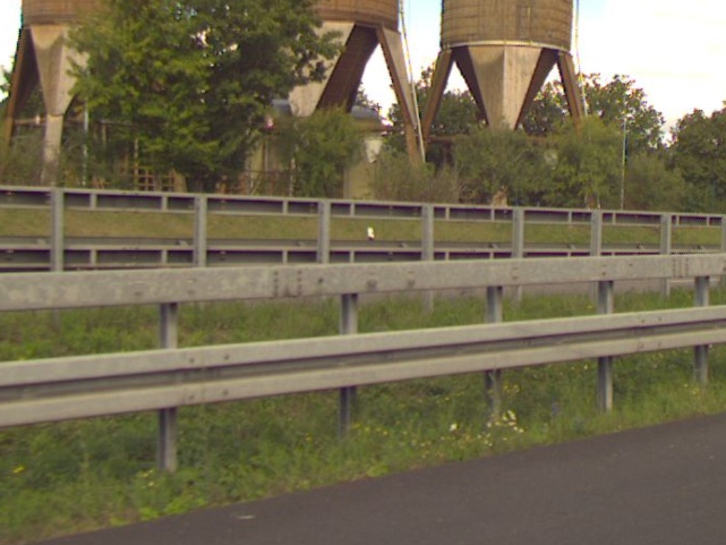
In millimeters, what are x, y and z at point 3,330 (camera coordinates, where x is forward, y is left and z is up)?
(8949, 2796, -431)

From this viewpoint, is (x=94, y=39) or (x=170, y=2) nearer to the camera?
(x=170, y=2)

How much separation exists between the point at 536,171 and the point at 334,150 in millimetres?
8176

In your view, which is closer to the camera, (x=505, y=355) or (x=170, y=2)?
(x=505, y=355)

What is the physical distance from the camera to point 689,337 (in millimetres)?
9067

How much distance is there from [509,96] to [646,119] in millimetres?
28064

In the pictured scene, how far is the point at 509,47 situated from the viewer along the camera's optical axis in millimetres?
49274

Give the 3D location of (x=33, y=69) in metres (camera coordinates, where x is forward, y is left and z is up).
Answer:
(51.19, 14.90, 8.88)

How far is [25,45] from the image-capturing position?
49975 millimetres

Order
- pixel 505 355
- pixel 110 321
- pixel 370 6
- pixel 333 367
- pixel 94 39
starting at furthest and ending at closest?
pixel 370 6, pixel 94 39, pixel 110 321, pixel 505 355, pixel 333 367

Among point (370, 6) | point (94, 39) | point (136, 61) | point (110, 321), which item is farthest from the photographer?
point (370, 6)

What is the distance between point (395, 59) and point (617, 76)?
33.2 meters

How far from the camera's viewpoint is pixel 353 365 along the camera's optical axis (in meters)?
6.96

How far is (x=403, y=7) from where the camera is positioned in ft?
149

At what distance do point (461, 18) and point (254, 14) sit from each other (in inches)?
976

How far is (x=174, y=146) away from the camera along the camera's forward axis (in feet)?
91.8

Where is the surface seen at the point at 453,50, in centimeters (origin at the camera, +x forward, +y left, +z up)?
(5139, -422, 986)

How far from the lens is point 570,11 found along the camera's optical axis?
167 feet

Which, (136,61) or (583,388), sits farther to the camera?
(136,61)

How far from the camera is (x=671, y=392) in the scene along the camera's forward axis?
952cm

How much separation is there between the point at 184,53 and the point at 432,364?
21488 millimetres

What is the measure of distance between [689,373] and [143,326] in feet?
15.9

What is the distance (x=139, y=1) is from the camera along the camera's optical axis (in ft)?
92.5
